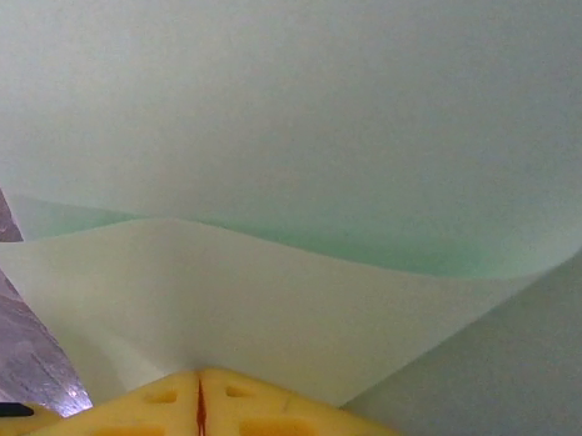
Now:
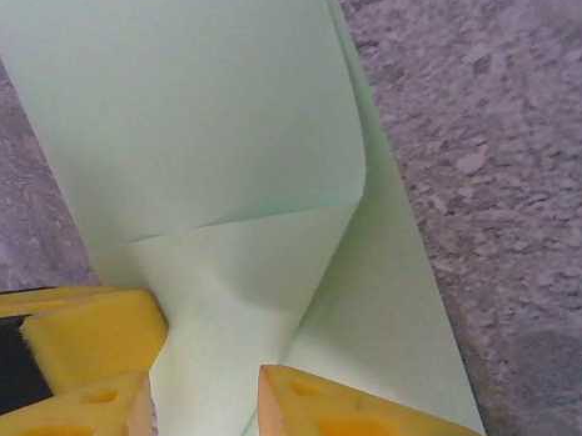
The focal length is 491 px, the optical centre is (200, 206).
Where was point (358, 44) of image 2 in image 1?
out of view
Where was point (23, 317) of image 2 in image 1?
moved
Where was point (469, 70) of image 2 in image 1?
out of view
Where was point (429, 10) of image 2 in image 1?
out of view
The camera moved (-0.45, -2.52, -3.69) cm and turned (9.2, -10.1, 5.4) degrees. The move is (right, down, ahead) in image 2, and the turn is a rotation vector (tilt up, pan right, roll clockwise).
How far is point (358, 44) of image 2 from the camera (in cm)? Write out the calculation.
Match in image 1: out of view, so can't triangulate
Estimated depth ≈ 7.5 cm
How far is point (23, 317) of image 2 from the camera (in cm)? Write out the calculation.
Match in image 1: it moved, so can't triangulate
Estimated depth ≈ 10.4 cm
